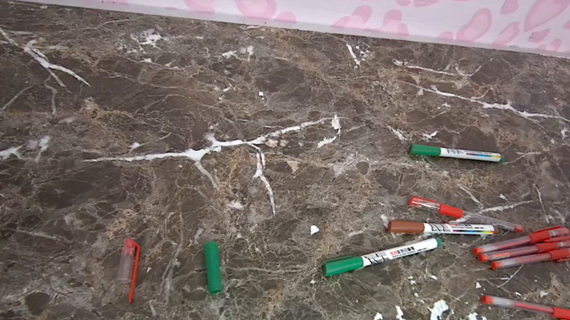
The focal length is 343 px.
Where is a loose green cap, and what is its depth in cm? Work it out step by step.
Position in the image: (213, 266)
Edges: (210, 241), (216, 294)
Span in pixels = √((216 - 210)² + (294 - 241)²) = 53 px
Real span ≈ 4.4 cm
Distance = focal length · real span / span in pixels = 343 · 4.4 / 53 = 28.5 cm
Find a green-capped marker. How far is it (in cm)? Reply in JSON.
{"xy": [382, 256], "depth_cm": 35.0}
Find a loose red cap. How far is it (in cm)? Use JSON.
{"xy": [130, 263], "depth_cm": 28.9}
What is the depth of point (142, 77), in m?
0.382
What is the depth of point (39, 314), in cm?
26.3
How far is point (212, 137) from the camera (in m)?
0.372
